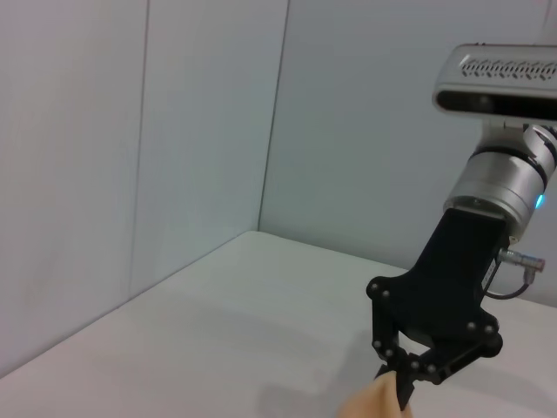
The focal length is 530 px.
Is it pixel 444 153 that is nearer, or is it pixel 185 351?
pixel 185 351

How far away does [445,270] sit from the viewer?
1.273 feet

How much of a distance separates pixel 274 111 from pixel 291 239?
230 mm

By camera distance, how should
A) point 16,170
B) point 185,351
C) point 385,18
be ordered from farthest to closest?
1. point 385,18
2. point 185,351
3. point 16,170

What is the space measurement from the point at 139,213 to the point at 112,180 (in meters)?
0.071

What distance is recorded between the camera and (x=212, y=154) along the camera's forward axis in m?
0.741

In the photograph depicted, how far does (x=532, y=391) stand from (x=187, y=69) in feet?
1.746

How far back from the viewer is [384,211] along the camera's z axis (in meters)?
0.897

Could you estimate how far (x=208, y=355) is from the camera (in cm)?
55.5

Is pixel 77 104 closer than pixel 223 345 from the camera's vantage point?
Yes

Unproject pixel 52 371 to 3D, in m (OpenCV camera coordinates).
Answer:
(-0.201, 0.147, 0.490)

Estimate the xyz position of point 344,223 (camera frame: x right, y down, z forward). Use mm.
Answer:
(125, 21, 927)

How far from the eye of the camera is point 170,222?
679 mm

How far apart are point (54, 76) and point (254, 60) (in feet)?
1.281

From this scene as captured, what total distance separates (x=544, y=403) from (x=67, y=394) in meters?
0.480

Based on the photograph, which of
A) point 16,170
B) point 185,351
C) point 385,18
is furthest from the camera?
point 385,18

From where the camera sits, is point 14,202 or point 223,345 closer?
point 14,202

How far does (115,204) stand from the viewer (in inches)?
22.17

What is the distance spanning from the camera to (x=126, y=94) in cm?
53.5

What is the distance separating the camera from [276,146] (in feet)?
3.056

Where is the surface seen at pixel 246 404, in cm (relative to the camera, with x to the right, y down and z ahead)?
(-2.4, 17.7, 48.9)

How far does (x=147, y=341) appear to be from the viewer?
56.3cm

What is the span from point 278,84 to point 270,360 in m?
0.504
